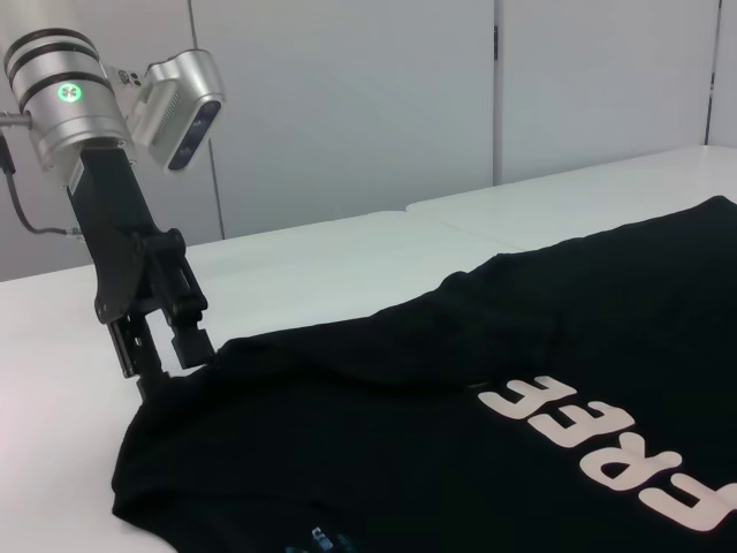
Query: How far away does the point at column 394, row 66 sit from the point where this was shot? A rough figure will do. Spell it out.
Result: Thirty-seven inches.
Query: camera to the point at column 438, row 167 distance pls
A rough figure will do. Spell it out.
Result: Forty inches.
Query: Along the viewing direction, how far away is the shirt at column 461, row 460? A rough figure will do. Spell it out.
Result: Fourteen inches.
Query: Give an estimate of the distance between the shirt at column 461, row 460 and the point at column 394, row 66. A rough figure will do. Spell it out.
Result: Twenty-seven inches.
